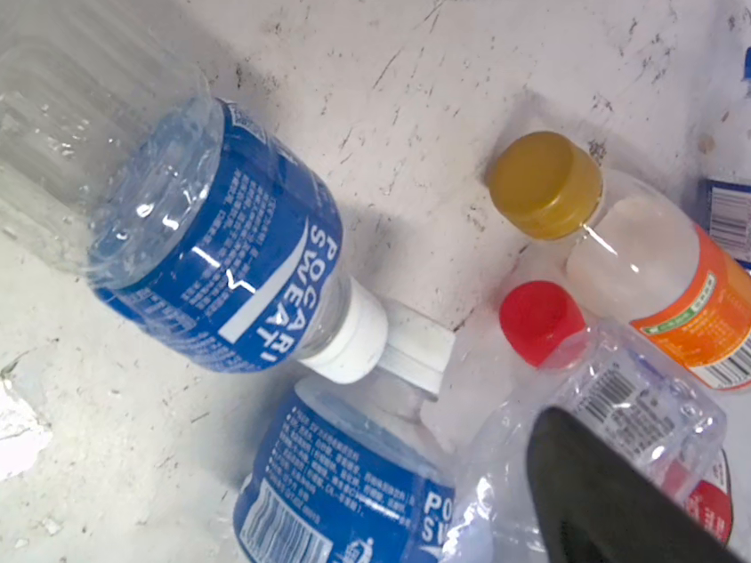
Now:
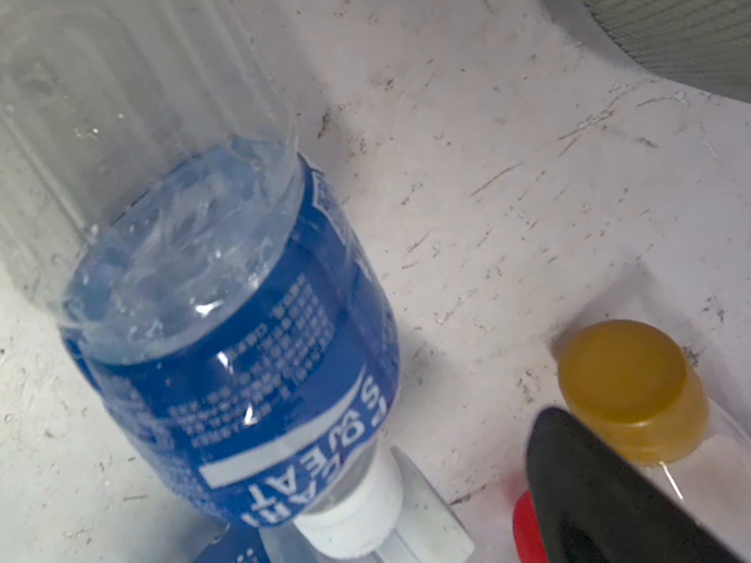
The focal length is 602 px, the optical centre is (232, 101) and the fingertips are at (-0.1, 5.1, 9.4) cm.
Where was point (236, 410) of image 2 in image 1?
[225, 276]
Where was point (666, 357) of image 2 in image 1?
[557, 146]
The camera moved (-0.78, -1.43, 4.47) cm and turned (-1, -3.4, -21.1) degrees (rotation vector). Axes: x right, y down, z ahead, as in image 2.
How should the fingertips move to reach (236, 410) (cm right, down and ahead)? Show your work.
In image 1: (225, 276)
Lens distortion: small
Without the rotation = (225, 276) rotated by (1, 3.4, 21.1) degrees = (200, 257)
Shift in y = 257 - 410 = -153 px
Pixels from centre = 257 - 101 = 156 px
Depth = (focal length * move down - pixels from centre * move ahead) / shift = (602 * (-1.43) - 156 * 4.47) / (-153) = (-860.86 - 697.32) / (-153) = -1558.18 / (-153) = 10.2 cm
Right of the camera ~ 0.1 cm
Down from the camera ~ 4.9 cm
Offset = (right, down, depth) - fingertips = (0.1, 4.9, 10.2) - (-0.1, 5.1, 9.4) = (0.2, -0.2, 0.8) cm
Would closing now pinch that exact spot? maybe
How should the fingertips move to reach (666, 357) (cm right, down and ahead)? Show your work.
In image 1: (557, 146)
Lens distortion: small
Without the rotation = (557, 146) rotated by (1, 3.4, 21.1) degrees = (565, 261)
Shift in x = 565 - 666 = -101 px
Pixels from centre = 565 - 232 = 333 px
Depth = (focal length * move right - pixels from centre * move ahead) / shift = (602 * (-0.78) - 333 * 4.47) / (-101) = (-469.56 - 1488.51) / (-101) = -1958.07 / (-101) = 19.4 cm
Right of the camera ~ 14.0 cm
Down from the camera ~ 7.7 cm
Offset = (right, down, depth) - fingertips = (14.0, 7.7, 19.4) - (-0.1, 5.1, 9.4) = (14.1, 2.6, 10.0) cm
Would closing now pinch that exact spot? no
